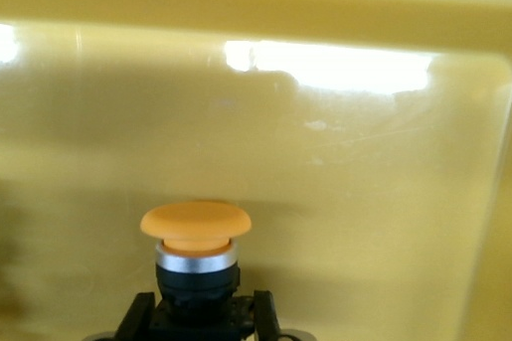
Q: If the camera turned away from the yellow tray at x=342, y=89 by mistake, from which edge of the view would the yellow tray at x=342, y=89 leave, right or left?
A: Right.
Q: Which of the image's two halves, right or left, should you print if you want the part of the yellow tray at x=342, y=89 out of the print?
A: Left.
